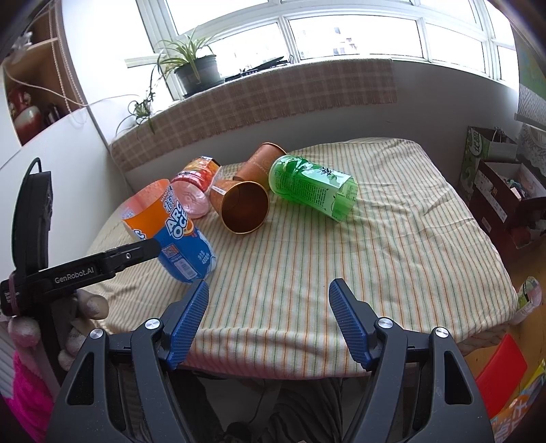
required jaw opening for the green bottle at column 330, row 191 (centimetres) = 6
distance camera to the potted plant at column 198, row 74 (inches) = 20
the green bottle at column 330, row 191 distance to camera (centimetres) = 23
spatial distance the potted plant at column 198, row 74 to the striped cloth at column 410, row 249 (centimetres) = 70
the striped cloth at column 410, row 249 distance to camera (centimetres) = 20
